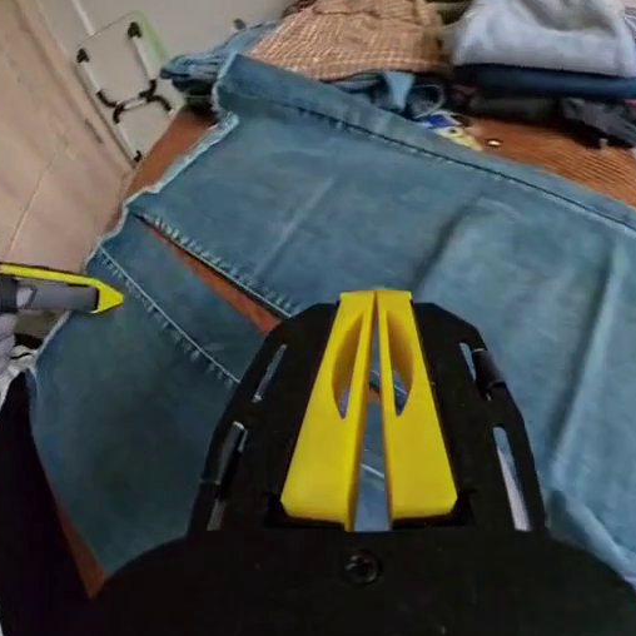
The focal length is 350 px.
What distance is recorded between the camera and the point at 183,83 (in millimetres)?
498

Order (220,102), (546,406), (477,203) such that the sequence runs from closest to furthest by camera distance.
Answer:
(546,406) < (477,203) < (220,102)

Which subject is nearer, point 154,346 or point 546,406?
point 546,406

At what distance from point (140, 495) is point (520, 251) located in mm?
407

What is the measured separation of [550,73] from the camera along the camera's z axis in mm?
288

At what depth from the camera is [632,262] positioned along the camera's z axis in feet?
0.743

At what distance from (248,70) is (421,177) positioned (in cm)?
29.7

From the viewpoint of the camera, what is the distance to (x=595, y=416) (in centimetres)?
19.6

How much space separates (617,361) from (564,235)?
125 mm

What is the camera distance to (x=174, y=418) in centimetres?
30.7

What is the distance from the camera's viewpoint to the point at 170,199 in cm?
44.6

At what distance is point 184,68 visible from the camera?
0.477 meters

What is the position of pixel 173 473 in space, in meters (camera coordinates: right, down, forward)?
(-0.130, 0.134, 0.283)

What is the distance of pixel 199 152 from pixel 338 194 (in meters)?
0.255

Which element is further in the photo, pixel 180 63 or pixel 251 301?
pixel 180 63

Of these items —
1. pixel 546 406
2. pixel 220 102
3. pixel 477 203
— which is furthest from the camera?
pixel 220 102

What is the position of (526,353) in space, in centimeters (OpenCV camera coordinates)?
(15.7, 2.9, 23.4)

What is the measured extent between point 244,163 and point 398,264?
0.264 meters

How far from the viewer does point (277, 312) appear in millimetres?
319

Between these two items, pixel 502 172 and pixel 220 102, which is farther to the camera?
pixel 220 102

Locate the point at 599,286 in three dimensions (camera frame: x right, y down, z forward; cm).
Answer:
(23.5, -2.6, 23.2)

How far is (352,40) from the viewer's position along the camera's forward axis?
43.1 cm

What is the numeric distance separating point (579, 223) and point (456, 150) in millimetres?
156
